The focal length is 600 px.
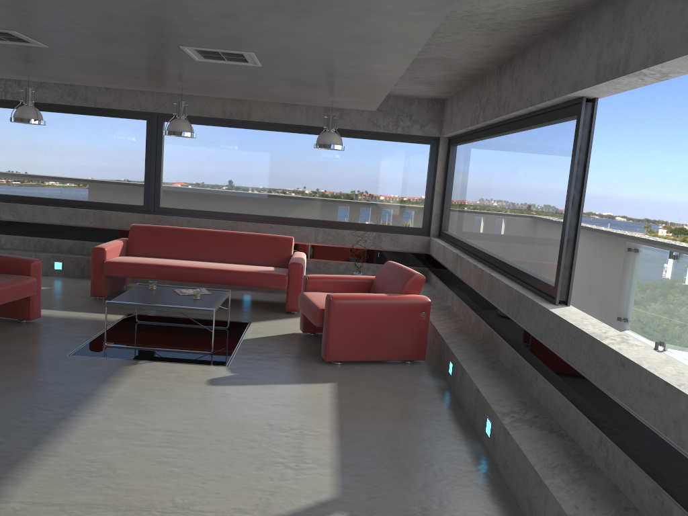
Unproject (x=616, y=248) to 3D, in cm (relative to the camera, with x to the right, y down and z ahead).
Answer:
(369, -12, 806)

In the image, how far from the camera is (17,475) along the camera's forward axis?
328 centimetres

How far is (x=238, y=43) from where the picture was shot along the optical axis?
4.23m

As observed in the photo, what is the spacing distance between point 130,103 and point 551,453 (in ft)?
24.7

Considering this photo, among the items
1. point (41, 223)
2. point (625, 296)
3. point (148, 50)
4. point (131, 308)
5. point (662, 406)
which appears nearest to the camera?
point (662, 406)

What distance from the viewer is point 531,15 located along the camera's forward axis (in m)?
4.16

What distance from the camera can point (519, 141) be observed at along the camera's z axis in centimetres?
574

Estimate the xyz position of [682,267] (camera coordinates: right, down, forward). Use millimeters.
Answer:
(3822, 110, 6718)

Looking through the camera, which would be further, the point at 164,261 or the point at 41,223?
the point at 41,223

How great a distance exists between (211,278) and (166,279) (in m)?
0.55

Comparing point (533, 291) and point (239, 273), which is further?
point (239, 273)

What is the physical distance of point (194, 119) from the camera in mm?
8767

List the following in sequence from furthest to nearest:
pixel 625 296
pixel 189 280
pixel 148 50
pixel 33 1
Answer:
pixel 625 296, pixel 189 280, pixel 148 50, pixel 33 1

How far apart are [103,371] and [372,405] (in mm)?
2260

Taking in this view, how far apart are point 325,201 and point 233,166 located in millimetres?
1473

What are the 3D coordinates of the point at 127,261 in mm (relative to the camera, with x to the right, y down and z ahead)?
(-2644, 45, 7293)

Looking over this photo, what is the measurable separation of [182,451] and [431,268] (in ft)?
18.4

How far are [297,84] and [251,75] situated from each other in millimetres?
545

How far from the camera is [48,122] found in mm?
8773

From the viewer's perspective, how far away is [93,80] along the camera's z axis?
23.0 ft

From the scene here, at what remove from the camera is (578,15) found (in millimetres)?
4066

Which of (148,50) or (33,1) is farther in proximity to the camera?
(148,50)

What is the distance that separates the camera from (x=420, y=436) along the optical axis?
4.21 meters
